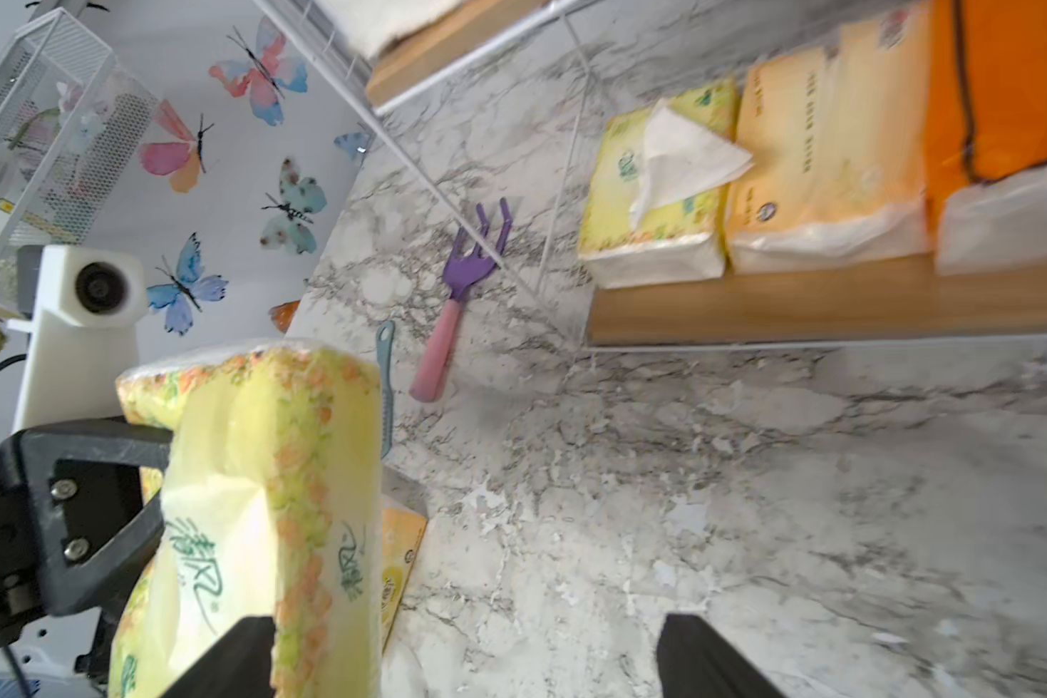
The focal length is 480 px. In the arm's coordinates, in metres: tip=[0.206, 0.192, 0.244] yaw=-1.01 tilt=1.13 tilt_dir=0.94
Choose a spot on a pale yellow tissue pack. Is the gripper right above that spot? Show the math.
Pale yellow tissue pack: at (268, 409)
Going straight down, the gripper lands at: (730, 673)
Error right in the picture ≈ -0.040 m
Error up in the picture ≈ 0.050 m
Picture right, in the arm's axes = (cos(yaw), sin(yaw)) = (cos(-1.01), sin(-1.01)) = (0.532, -0.847)
Picture up, in the arm's axes = (-sin(yaw), cos(yaw)) = (0.847, 0.532)
Move = error right × picture right + error up × picture up = -0.040 × (0.532, -0.847) + 0.050 × (0.847, 0.532) = (0.021, 0.060) m
New position = tip + move = (0.206, 0.192) + (0.021, 0.060) = (0.227, 0.252) m
Distance to move = √(0.021² + 0.060²) = 0.064 m
Lined up (within 0.02 m)? 0.064 ≥ 0.02, so no
